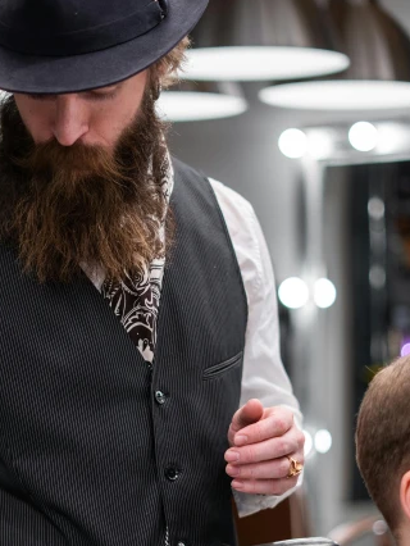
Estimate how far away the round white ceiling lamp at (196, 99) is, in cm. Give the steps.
Endpoints: (157, 101), (246, 102)
Physical size ≈ 29.9 cm
Size in the image = sqrt((246 - 157)^2 + (102 - 101)^2) = 89 px
Focal length ≈ 1210 px
Distance from the camera = focal length * physical size / size in the image = 1210 * 29.9 / 89 = 406.5 cm
